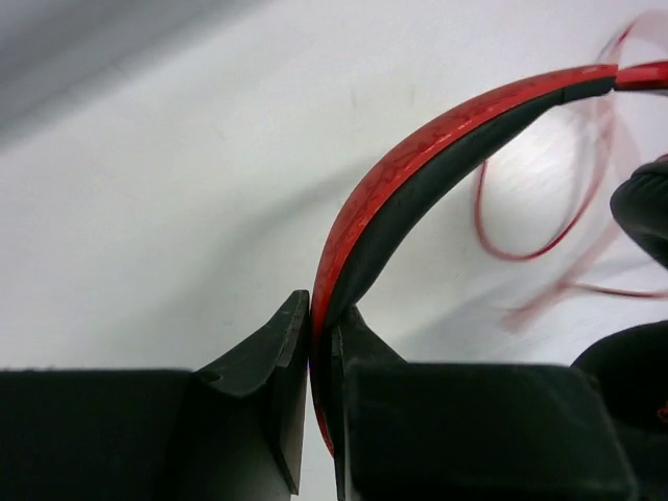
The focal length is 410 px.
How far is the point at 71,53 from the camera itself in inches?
13.82

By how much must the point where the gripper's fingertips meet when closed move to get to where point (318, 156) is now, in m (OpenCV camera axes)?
(-0.009, -0.097, 0.181)

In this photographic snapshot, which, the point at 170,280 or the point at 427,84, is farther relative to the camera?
the point at 170,280

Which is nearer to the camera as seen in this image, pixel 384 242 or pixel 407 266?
pixel 384 242

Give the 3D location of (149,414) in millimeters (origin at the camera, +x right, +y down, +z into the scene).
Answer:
(-16, 13, 34)

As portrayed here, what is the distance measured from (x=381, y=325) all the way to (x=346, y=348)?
0.821 feet

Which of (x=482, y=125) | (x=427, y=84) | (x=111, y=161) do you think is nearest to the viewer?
(x=482, y=125)

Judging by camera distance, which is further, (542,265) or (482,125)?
(542,265)

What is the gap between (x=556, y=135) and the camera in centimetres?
31.7

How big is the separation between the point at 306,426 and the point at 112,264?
21.8cm

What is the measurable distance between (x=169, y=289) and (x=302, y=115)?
184 mm

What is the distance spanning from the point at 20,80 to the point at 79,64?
0.059 metres

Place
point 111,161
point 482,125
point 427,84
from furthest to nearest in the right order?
point 111,161, point 427,84, point 482,125

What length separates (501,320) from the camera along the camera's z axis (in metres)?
0.331

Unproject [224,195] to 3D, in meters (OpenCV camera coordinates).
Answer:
(-0.093, -0.050, 0.338)

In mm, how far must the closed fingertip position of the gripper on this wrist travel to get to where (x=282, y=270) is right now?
195

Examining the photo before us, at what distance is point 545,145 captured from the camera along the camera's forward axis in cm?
31.8

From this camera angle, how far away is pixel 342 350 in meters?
0.091

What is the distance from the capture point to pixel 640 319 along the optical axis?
12.71 inches

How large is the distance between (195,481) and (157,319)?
33.8cm

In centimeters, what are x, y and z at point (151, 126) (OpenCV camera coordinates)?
(-15.5, -10.8, 33.8)

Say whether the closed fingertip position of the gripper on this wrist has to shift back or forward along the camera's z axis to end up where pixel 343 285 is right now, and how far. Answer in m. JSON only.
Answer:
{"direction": "back", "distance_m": 0.039}

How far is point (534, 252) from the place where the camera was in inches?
12.78

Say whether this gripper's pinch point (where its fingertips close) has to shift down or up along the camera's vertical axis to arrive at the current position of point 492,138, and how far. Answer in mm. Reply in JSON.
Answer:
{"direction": "up", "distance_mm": 46}

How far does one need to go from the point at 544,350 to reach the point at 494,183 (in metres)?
0.142

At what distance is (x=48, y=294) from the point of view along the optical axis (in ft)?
1.166

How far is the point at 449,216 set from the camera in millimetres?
327
